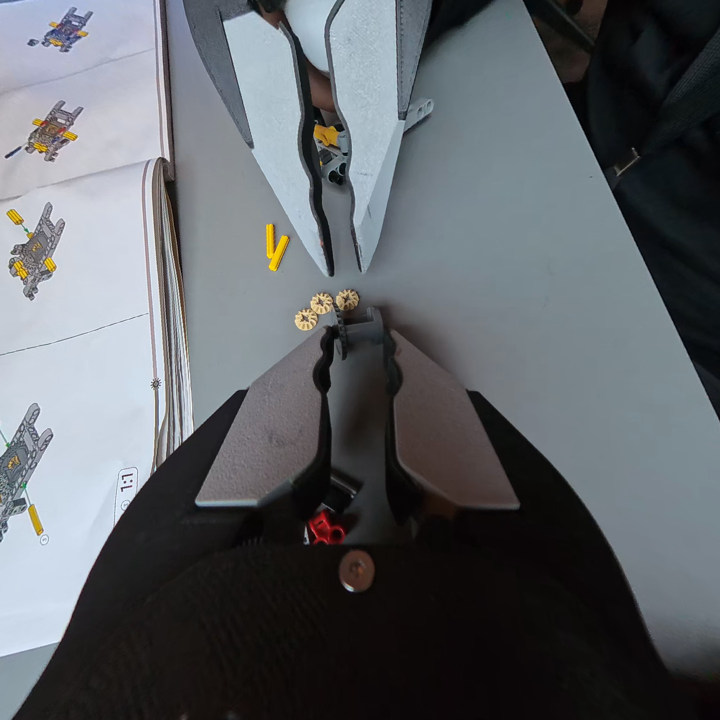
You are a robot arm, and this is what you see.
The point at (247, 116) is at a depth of 12.6 centimeters.
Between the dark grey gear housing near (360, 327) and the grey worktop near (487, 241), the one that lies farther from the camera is the grey worktop.
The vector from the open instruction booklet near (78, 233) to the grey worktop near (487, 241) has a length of 25.1 centimeters.
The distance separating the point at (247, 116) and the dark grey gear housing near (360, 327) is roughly 9.9 centimeters.
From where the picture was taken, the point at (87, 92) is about 24.1 centimeters away.
